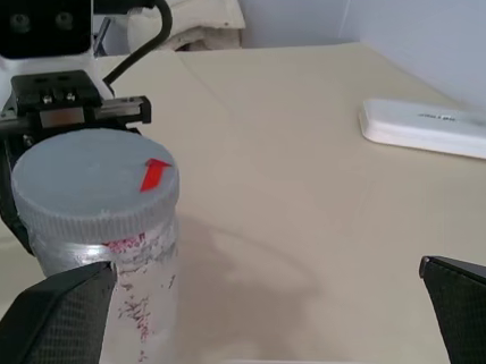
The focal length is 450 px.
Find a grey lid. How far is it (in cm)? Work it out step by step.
Position in the image: (77, 183)
Edges: (13, 186), (178, 186)
Size in the image = 178 - 13 = 165 px
Real size ≈ 4.9 cm
Distance from the camera = focal length × real size / size in the image = 450 × 4.9 / 165 = 13.4 cm
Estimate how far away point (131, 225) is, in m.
0.13
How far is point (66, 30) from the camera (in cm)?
20.4
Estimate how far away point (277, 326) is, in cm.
34.6
